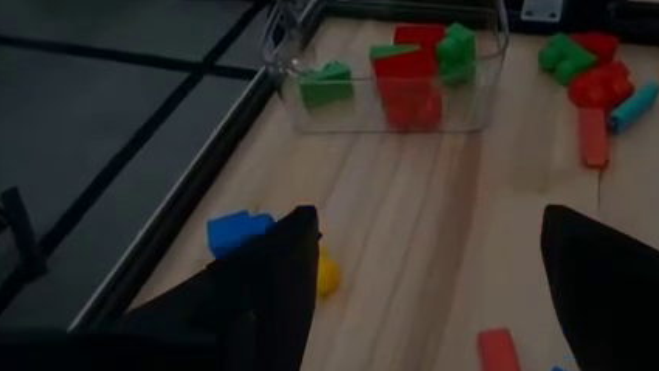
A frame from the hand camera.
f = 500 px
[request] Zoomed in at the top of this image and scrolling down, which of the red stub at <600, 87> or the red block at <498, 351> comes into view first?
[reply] the red stub
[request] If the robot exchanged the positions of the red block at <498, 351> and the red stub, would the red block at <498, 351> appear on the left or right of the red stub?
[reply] right
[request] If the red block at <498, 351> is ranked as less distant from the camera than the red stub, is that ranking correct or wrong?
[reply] correct
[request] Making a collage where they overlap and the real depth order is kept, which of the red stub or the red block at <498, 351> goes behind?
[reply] the red stub
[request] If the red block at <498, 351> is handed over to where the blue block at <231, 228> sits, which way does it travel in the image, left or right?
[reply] left
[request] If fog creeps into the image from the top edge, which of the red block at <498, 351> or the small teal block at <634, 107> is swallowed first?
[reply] the small teal block
